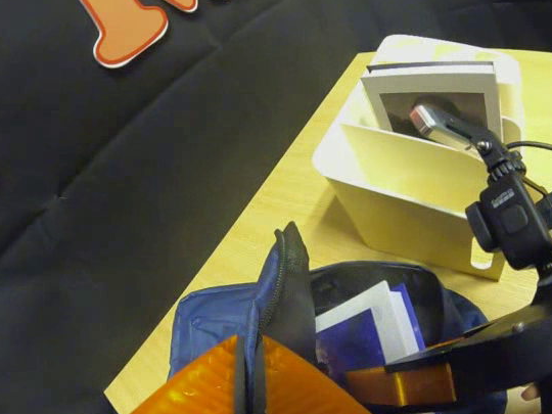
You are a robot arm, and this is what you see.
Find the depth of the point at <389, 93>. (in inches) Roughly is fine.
14in
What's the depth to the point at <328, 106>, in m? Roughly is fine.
0.72m
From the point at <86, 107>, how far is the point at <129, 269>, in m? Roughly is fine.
0.28m
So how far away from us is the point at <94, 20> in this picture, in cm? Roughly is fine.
28cm
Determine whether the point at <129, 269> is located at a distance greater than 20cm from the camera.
yes
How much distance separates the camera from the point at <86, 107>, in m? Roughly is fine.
0.32m
